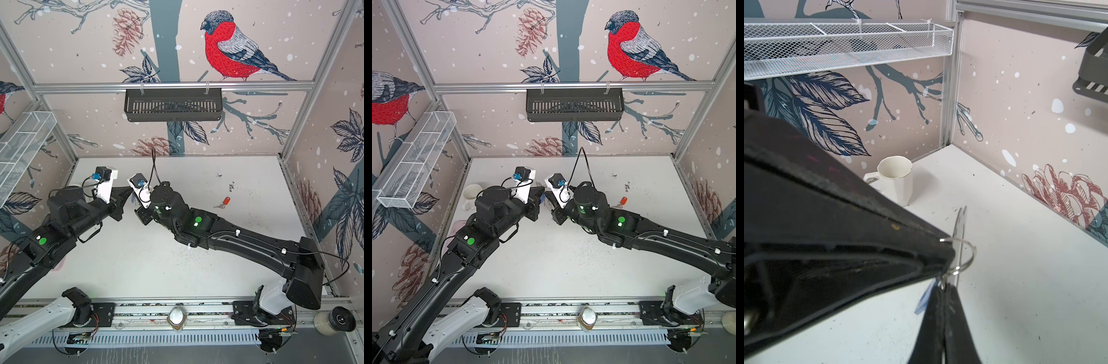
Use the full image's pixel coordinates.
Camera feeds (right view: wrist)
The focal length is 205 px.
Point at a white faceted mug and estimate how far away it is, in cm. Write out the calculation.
Pixel: (895, 183)
Edges: (878, 164), (912, 188)
Apparent size = sqrt((912 - 878)^2 + (188 - 164)^2) = 42 px
True size: about 9.9 cm
Depth = focal length * true size / apparent size = 205 * 9.9 / 42 = 48.3 cm
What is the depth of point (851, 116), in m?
0.555
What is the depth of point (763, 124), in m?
0.064
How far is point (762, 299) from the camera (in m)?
0.065
